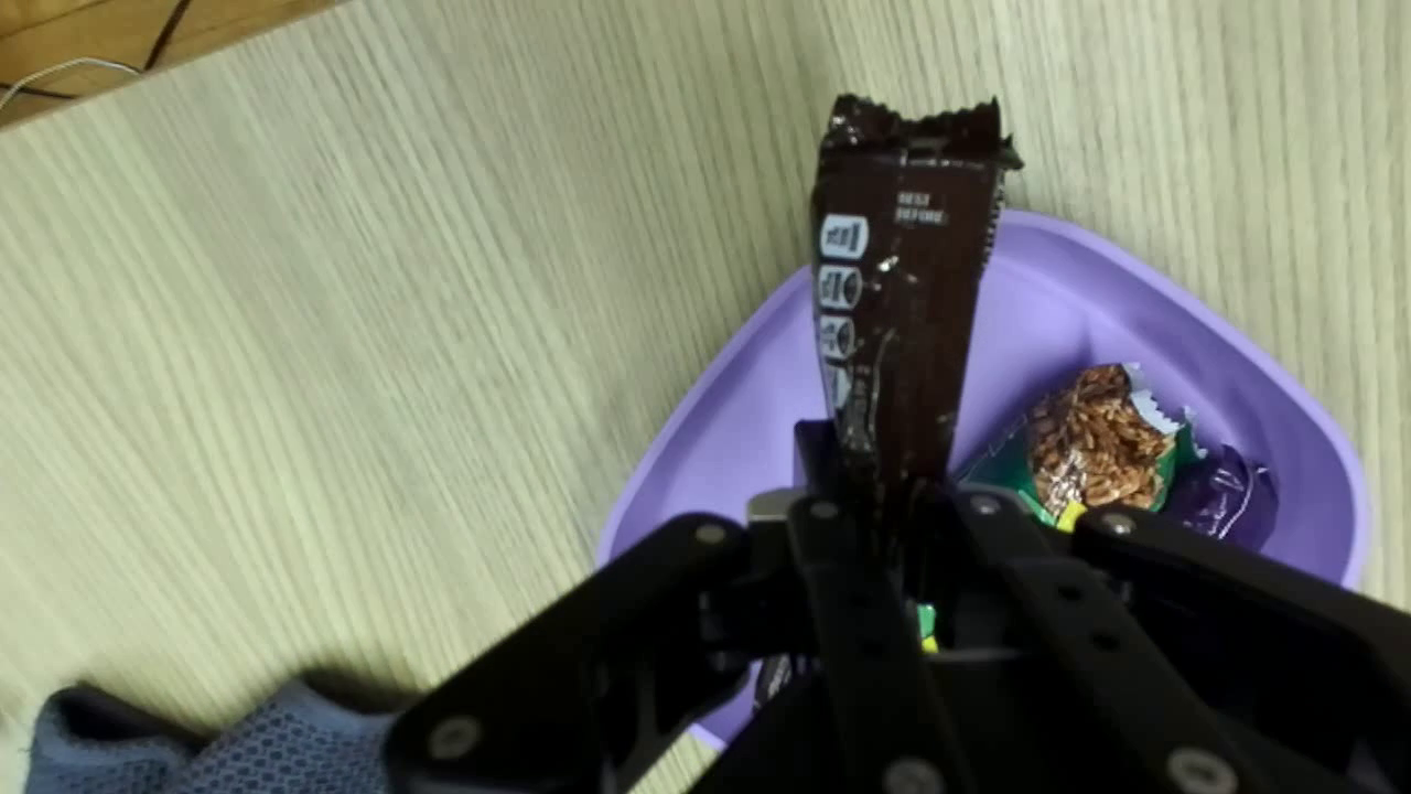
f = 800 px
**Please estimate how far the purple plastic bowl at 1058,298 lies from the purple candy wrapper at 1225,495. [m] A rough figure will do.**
0.07 m

